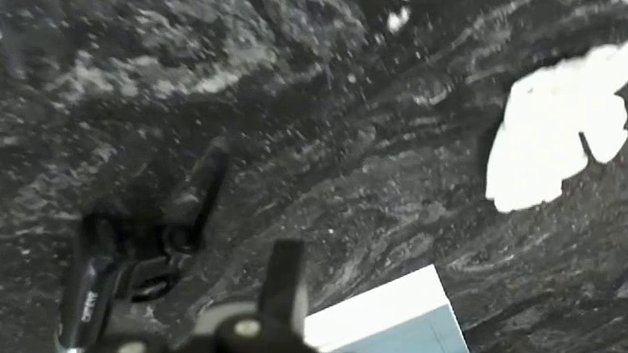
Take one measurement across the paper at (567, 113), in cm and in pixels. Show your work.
Actual span ~ 5.3 cm
Edges: (549, 67), (587, 165)
Span in pixels = sqrt((587 - 549)**2 + (165 - 67)**2) = 105 px
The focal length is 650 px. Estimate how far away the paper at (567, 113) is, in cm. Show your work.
Depth = focal length * actual span / span in pixels = 650 * 5.3 / 105 = 32.8 cm
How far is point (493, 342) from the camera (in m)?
0.515
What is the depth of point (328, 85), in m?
0.293
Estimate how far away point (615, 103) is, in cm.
30.5
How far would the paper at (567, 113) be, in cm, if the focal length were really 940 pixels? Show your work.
Depth = focal length * actual span / span in pixels = 940 * 5.3 / 105 = 47.4 cm
